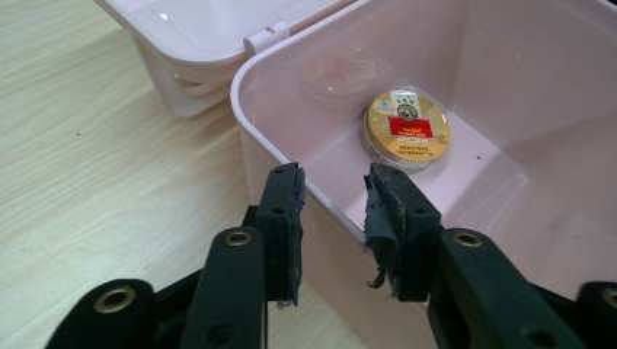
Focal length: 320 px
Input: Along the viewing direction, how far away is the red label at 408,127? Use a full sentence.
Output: The camera sees the red label at 408,127 at a depth of 10.0 in.
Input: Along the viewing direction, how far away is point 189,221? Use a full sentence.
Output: The camera sees point 189,221 at a depth of 8.8 in.
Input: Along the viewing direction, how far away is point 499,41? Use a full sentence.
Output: The camera sees point 499,41 at a depth of 9.2 in.
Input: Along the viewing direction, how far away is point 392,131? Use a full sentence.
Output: The camera sees point 392,131 at a depth of 9.8 in.
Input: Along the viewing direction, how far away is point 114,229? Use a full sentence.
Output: The camera sees point 114,229 at a depth of 8.4 in.
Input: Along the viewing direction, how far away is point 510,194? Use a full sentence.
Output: The camera sees point 510,194 at a depth of 10.5 in.
